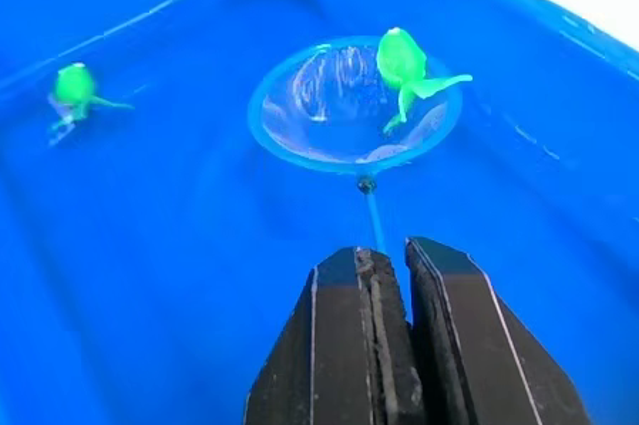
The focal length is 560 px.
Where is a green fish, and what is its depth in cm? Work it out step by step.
Pixel: (397, 60)
Edges: (384, 36), (424, 98)
Span in the image = √((424 − 384)² + (98 − 36)²) = 74 px
Real span ≈ 2.3 cm
Depth = focal length × real span ÷ span in the image = 560 × 2.3 ÷ 74 = 17.4 cm
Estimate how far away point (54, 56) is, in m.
0.257
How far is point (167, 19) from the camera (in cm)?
27.7
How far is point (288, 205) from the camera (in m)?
0.213
